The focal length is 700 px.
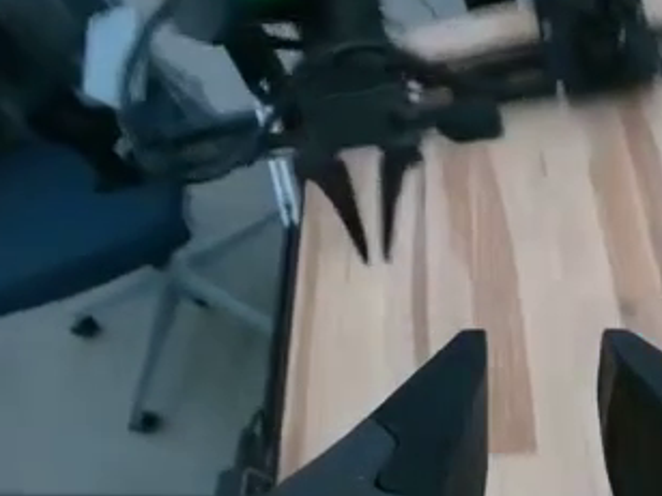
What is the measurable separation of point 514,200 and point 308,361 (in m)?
0.269

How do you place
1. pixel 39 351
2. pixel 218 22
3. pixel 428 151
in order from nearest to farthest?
1. pixel 218 22
2. pixel 428 151
3. pixel 39 351

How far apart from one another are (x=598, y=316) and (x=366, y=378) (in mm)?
225

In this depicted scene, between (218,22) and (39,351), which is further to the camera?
(39,351)

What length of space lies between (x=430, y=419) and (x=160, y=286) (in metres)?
2.018

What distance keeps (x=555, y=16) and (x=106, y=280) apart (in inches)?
42.65

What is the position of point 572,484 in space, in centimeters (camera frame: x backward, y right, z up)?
(-53.1, 19.2, -19.0)

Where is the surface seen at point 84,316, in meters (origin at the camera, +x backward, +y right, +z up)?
(-2.100, -0.659, -0.190)

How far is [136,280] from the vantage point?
2112mm

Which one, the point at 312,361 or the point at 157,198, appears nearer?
the point at 312,361

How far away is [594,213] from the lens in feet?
2.194

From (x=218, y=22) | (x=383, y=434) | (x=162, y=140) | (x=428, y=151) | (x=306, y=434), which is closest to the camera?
(x=383, y=434)

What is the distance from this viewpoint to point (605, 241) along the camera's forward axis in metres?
0.644

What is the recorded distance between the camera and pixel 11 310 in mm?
1547

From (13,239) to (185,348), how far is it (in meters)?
0.519

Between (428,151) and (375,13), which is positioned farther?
(428,151)

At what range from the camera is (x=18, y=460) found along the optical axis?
1929mm

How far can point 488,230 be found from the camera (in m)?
0.709

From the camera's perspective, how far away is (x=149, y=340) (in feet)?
6.039

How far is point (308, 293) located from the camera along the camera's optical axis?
766 mm

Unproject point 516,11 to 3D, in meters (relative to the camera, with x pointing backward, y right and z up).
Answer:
(-0.887, 0.244, 0.313)

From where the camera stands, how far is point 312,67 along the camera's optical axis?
0.435 m

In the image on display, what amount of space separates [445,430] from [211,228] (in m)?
2.029
